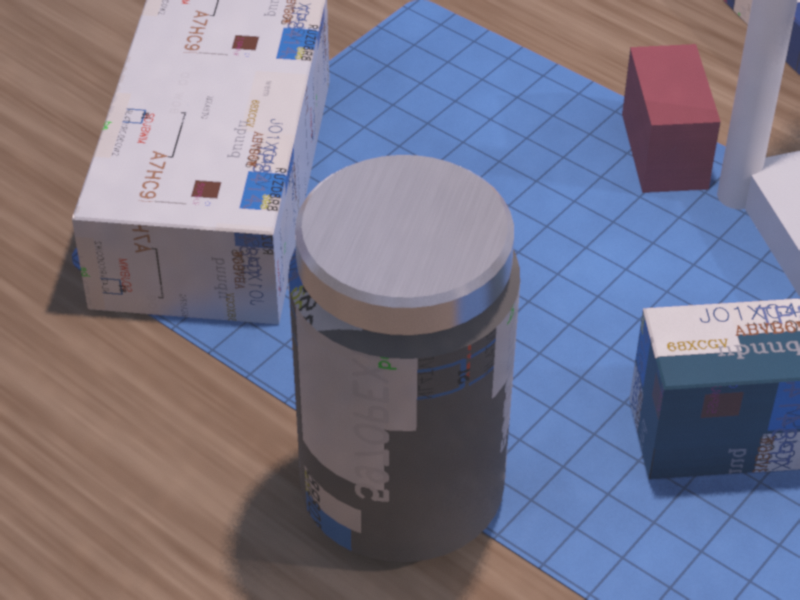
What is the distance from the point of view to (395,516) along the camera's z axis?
544 mm

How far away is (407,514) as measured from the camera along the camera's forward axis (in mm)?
543

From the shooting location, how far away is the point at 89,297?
641mm

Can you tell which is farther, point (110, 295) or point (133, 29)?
point (133, 29)

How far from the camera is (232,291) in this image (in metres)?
0.63

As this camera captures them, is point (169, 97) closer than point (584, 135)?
Yes

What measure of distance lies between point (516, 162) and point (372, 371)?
0.23m

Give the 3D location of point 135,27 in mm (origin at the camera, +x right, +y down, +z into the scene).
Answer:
(-116, -119, 765)

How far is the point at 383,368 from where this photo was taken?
0.49m

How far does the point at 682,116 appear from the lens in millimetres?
670

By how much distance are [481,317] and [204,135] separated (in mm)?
185

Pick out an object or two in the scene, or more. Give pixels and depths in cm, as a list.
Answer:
- jar [403,354]: 49.1 cm

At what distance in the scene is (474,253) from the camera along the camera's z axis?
49.2cm

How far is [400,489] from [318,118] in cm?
22.2

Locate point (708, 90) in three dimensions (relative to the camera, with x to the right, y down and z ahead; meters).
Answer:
(0.120, -0.081, 0.681)

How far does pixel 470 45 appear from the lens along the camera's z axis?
2.481 feet

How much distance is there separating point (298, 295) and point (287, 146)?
0.14 metres

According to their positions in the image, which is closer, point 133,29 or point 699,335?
point 699,335
